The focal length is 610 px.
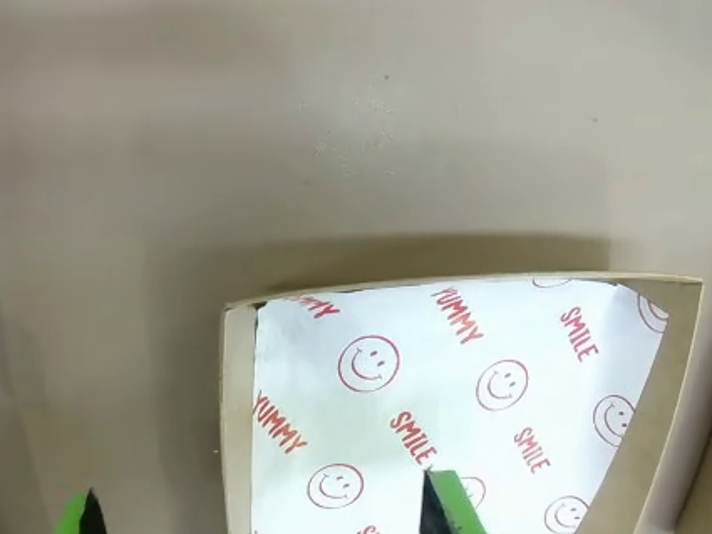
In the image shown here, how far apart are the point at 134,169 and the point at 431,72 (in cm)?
8.1

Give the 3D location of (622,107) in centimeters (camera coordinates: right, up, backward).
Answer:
(8.3, 4.9, -17.2)

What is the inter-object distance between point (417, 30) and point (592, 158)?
6.6 cm

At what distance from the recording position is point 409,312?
172mm

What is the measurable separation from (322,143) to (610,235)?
3.81 inches

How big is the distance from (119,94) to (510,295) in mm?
121

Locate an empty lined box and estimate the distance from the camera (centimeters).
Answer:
(454,442), 19.0 centimeters

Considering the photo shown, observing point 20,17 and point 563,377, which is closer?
point 20,17

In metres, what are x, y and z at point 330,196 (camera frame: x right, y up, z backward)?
(-0.006, 0.019, -0.159)

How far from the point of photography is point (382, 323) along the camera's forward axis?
0.562ft

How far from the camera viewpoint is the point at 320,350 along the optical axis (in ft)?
0.560

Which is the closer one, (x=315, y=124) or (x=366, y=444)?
(x=315, y=124)

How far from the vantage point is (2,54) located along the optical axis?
5.06 inches

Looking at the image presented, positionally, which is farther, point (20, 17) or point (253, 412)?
point (253, 412)

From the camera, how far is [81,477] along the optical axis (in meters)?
0.166

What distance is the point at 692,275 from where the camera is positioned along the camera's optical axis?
196 mm

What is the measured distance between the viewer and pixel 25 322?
5.87 inches

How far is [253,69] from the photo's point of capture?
146mm
